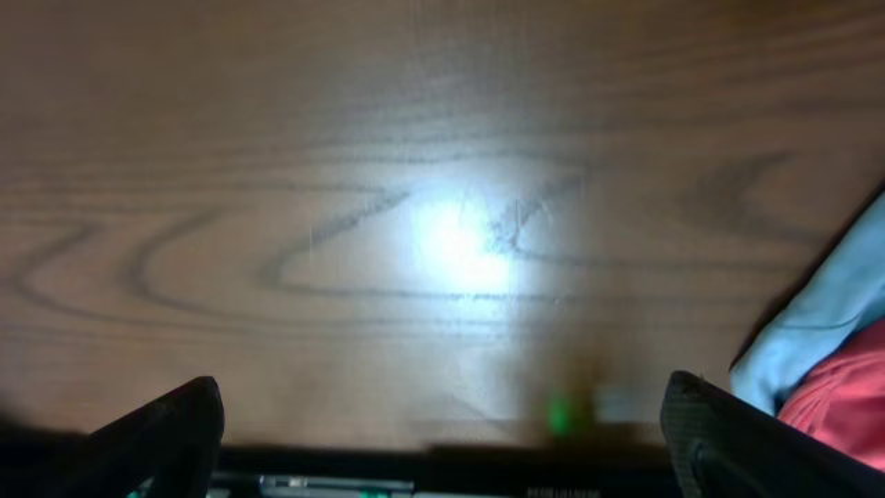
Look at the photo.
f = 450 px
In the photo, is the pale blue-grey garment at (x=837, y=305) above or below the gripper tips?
above
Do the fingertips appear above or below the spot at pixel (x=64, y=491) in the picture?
above
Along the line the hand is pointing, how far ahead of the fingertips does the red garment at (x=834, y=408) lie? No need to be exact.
roughly 4 in
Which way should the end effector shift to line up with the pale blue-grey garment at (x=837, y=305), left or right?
right
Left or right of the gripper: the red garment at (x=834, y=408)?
right
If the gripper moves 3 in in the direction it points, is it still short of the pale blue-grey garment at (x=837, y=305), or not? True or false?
true
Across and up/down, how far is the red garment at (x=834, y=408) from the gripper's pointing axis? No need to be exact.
8 in right, then 4 in down
